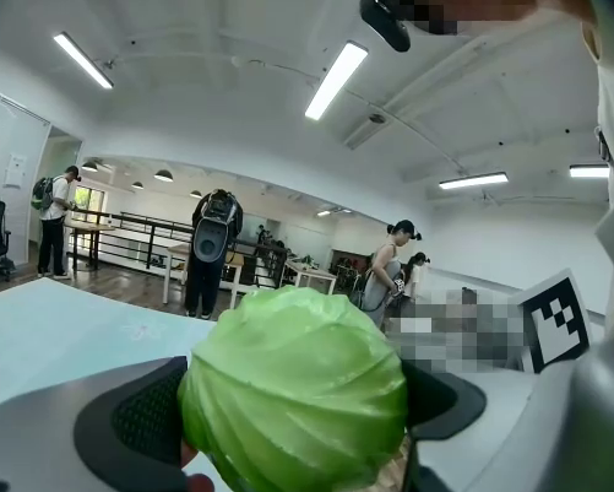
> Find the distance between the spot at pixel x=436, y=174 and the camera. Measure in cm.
352.2 centimetres
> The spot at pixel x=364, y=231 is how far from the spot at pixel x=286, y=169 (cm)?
359.9 centimetres
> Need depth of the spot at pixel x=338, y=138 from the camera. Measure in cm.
351.1 centimetres
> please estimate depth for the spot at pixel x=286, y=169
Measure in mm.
3221 millimetres
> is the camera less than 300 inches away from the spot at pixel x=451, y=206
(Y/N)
Y
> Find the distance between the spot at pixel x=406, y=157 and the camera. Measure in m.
3.506 metres
